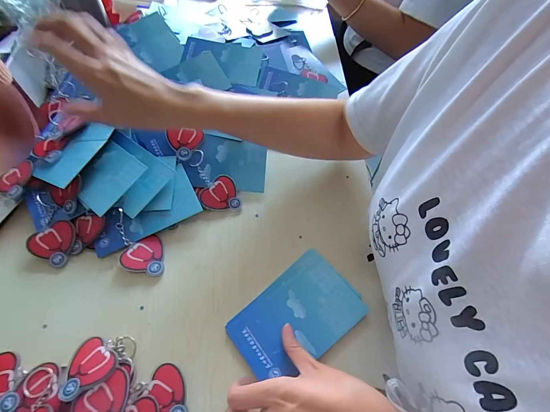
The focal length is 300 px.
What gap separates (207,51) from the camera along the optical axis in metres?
0.533

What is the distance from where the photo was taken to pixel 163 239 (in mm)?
376

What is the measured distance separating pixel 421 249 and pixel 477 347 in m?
0.075

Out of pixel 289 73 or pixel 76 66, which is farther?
pixel 289 73

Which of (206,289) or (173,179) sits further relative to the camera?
(173,179)

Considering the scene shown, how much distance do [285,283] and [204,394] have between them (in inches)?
5.36

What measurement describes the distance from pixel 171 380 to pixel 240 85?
0.440m

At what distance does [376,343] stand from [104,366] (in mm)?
275

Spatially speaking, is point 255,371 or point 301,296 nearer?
point 255,371

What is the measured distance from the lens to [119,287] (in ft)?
1.130

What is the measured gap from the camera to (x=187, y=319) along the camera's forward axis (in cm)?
32.8

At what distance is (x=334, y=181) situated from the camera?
1.456 feet

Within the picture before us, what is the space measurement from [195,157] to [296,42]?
14.82 inches

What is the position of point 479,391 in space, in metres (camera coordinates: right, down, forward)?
(0.130, 0.118, 0.190)

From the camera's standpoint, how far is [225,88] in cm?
50.7

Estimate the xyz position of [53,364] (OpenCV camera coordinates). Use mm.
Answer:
(-220, 158, 297)

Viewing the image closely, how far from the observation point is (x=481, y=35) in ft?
0.701

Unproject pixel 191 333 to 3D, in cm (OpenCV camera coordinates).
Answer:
(-8.9, 13.7, 31.9)

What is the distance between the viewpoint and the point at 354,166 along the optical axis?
444mm

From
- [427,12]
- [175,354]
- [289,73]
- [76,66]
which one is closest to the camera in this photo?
[76,66]

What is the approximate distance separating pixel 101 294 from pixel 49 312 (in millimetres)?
54

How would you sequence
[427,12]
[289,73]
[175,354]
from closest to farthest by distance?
[175,354] → [289,73] → [427,12]

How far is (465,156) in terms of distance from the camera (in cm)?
20.7
